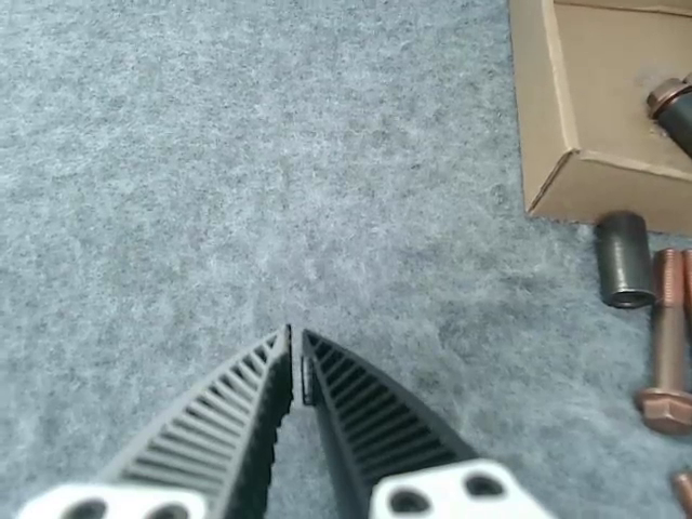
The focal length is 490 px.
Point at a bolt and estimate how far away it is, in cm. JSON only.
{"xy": [666, 346], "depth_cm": 16.4}
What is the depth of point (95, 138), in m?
0.215
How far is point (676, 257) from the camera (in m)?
0.183
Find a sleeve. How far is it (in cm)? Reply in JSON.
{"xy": [624, 260], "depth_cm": 17.6}
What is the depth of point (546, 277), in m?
0.188
